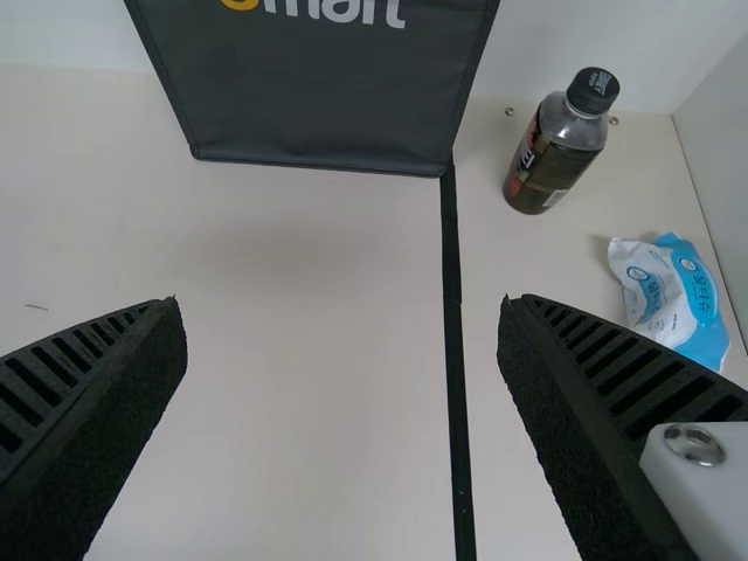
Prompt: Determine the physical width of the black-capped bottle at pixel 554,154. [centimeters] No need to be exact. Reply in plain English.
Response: The width across the black-capped bottle at pixel 554,154 works out to 7 cm.

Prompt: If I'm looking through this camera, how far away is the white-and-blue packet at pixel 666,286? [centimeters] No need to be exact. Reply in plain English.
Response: The white-and-blue packet at pixel 666,286 is at a depth of 43 cm.

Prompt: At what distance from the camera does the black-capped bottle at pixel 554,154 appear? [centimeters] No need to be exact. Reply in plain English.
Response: From the viewpoint of this photo, the black-capped bottle at pixel 554,154 is 43 cm away.

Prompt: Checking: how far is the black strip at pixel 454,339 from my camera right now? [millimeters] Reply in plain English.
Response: Measured from the camera, the black strip at pixel 454,339 is 457 mm away.

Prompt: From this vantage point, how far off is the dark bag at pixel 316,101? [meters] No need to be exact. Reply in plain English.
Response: In camera coordinates, the dark bag at pixel 316,101 has a depth of 0.45 m.

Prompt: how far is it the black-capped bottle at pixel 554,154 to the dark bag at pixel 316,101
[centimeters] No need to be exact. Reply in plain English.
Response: A string stretched from the black-capped bottle at pixel 554,154 to the dark bag at pixel 316,101 would measure 23 cm.

